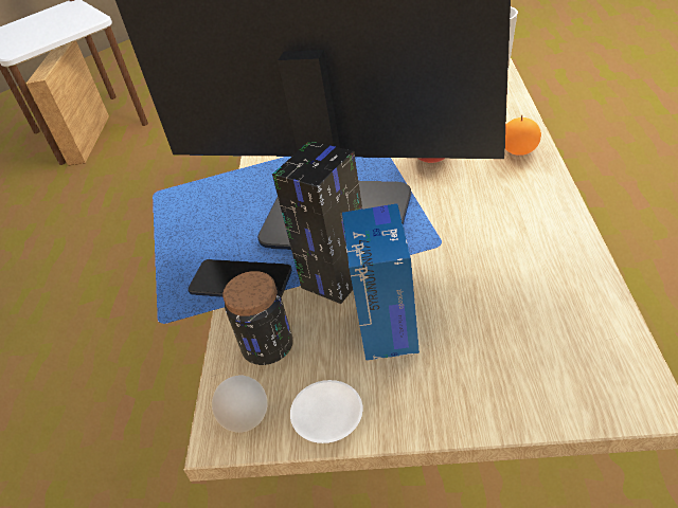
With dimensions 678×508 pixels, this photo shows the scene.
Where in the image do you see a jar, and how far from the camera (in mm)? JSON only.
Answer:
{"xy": [257, 318], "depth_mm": 727}

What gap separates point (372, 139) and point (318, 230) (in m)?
0.18

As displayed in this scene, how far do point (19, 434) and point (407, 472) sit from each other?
0.96 metres

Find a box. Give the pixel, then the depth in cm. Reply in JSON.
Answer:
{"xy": [318, 215], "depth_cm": 75.0}

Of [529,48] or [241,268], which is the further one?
[529,48]

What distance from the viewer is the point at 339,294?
32.91 inches

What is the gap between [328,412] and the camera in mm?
719

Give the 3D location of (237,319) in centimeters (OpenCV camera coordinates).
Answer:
(-11.9, 7.7, 73.1)

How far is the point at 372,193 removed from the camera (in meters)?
1.01

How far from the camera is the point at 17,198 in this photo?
234.7 cm

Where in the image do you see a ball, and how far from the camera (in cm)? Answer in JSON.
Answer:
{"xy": [239, 403], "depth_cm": 68.0}

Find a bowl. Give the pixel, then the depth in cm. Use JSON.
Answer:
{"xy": [326, 411], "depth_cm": 72.1}

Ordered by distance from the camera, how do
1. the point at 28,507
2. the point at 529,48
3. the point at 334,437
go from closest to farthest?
the point at 334,437 → the point at 28,507 → the point at 529,48

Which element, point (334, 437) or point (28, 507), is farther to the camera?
point (28, 507)

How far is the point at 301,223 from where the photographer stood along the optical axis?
2.563 feet

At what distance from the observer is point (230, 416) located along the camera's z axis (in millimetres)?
680

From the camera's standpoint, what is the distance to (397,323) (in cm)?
73.1

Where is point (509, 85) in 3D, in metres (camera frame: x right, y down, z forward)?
(0.324, -0.323, 1.216)

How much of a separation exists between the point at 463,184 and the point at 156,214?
520 mm

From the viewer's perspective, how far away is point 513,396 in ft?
2.32

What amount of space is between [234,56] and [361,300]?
0.38m
